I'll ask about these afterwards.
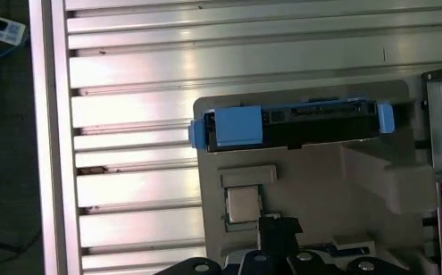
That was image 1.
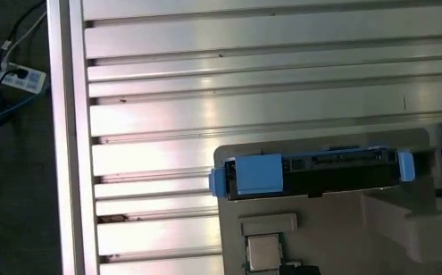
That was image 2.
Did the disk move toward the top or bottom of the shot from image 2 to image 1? Top.
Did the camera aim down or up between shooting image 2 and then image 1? Down.
